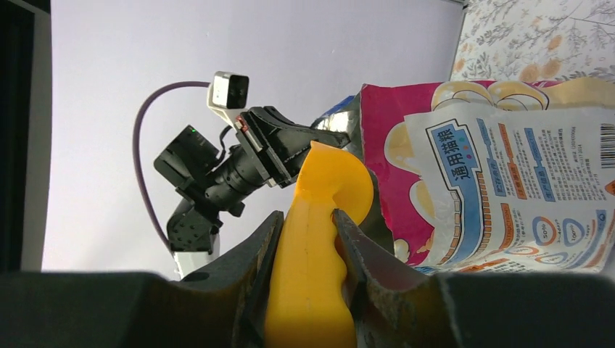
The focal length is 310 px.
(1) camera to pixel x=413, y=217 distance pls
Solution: About 26.1 cm from the camera.
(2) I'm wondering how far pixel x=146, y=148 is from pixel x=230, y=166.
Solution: About 49.4 cm, straight-line.
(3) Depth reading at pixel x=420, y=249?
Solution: Somewhere near 25.9 cm.
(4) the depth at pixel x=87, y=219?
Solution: I'd say 79.3 cm.
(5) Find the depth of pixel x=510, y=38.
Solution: Depth: 55.1 cm.
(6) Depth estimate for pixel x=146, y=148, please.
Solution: Its depth is about 77.7 cm.
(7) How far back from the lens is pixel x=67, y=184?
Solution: Approximately 77.3 cm.
